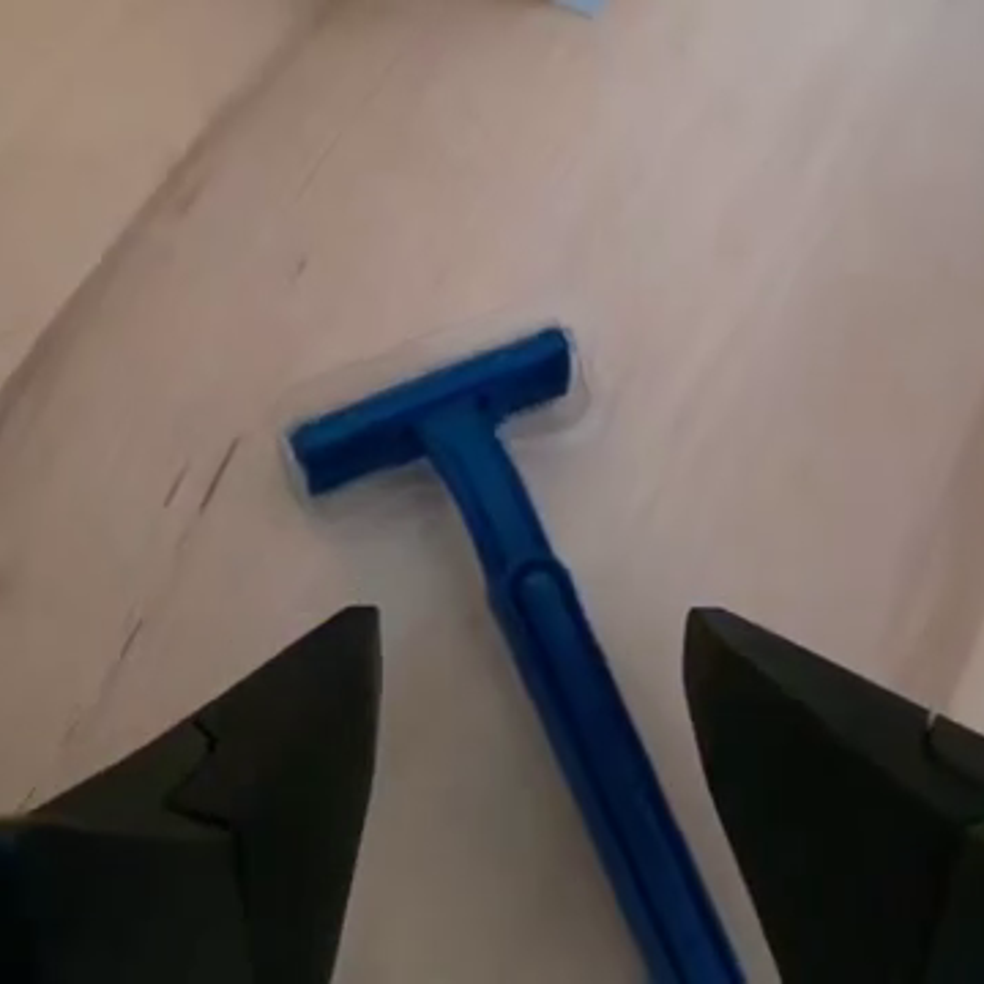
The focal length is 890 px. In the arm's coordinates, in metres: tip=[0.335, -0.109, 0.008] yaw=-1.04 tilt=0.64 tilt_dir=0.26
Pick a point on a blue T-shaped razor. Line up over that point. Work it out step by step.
Blue T-shaped razor: pixel (435, 414)
Where the gripper would land: (528, 660)
Error right in the picture ~ -0.012 m
Error up in the picture ~ 0.033 m
Picture right, in the arm's axes = (cos(yaw), sin(yaw)) = (cos(-1.04), sin(-1.04)) = (0.506, -0.862)
Picture up, in the arm's axes = (-sin(yaw), cos(yaw)) = (0.862, 0.506)
Move = error right * picture right + error up * picture up = -0.012 * (0.506, -0.862) + 0.033 * (0.862, 0.506) = (0.022, 0.027) m
New position = tip + move = (0.335, -0.109) + (0.022, 0.027) = (0.357, -0.082) m
Distance to move = sqrt(0.022**2 + 0.027**2) = 0.035 m
Lined up before moving (within 0.02 m)? 0.035 >= 0.02, so no
